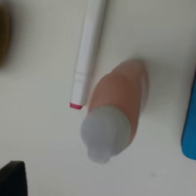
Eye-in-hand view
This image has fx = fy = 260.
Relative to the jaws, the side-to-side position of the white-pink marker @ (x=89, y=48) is 1.9 centimetres to the left.
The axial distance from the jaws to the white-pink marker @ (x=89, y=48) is 13.9 centimetres.
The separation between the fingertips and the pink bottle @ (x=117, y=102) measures 4.9 centimetres.
